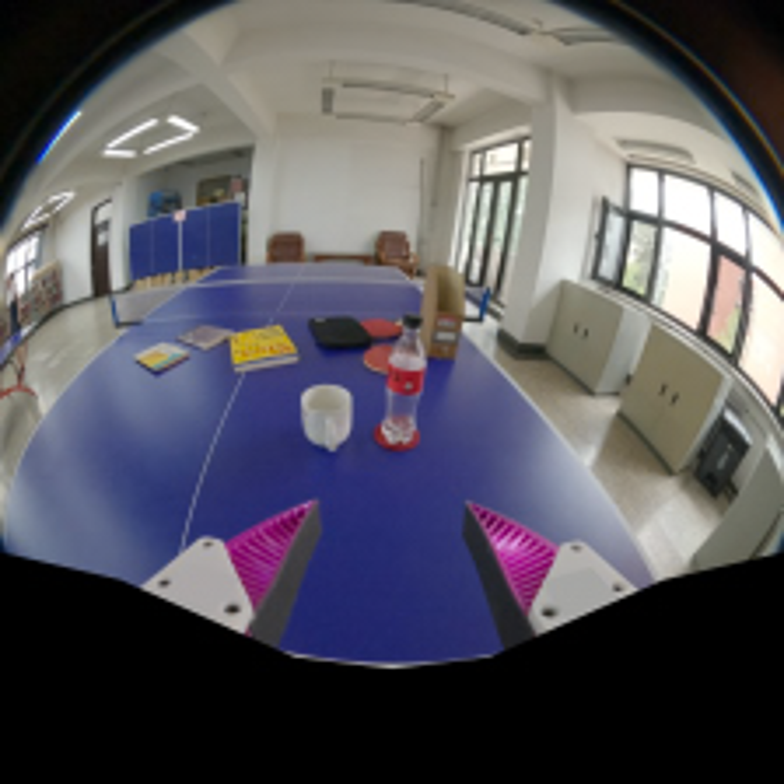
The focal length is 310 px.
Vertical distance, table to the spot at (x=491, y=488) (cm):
0
